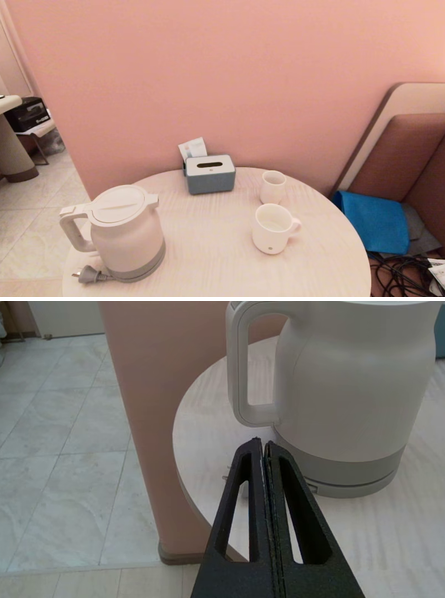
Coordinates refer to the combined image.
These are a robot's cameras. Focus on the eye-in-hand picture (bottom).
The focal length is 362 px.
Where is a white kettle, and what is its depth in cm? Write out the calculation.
Pixel: (352, 370)
Edge pixels: (226, 332), (424, 395)
Size in the image = √((424 − 226)² + (395 − 332)²) = 208 px
Real size ≈ 17.5 cm
Depth = focal length × real size ÷ size in the image = 362 × 17.5 ÷ 208 = 30.5 cm
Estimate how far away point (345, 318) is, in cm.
26.3
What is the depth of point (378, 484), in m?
0.365
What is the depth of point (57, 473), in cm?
159.1
